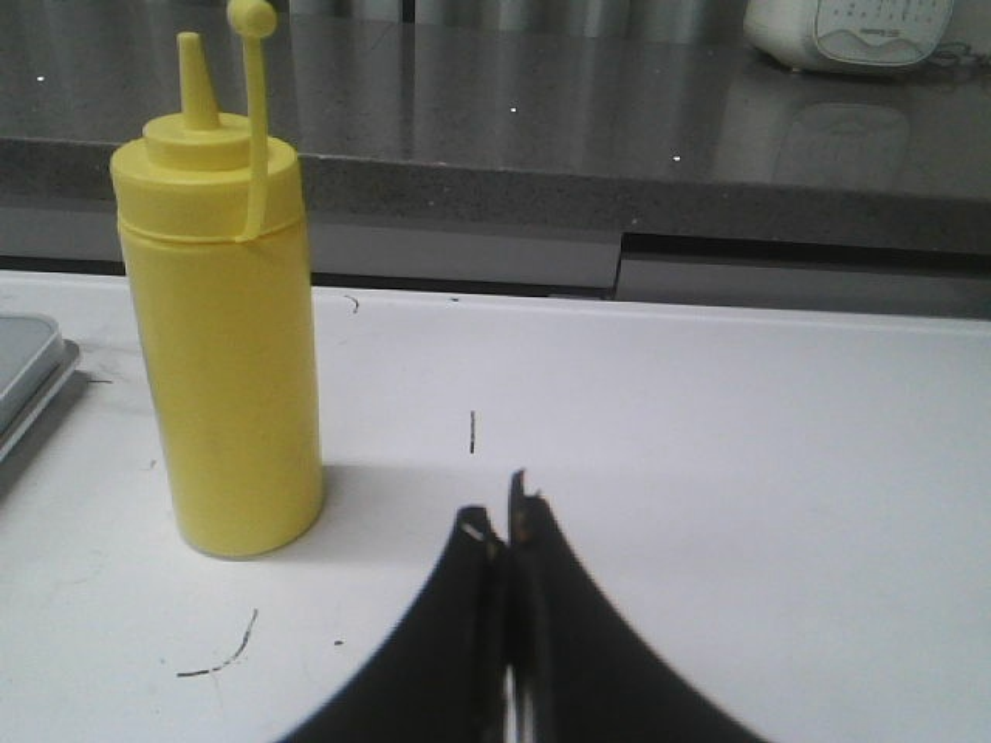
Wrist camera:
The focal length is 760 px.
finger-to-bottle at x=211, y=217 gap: 17.2 cm
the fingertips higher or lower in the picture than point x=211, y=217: lower
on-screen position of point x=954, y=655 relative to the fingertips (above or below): below
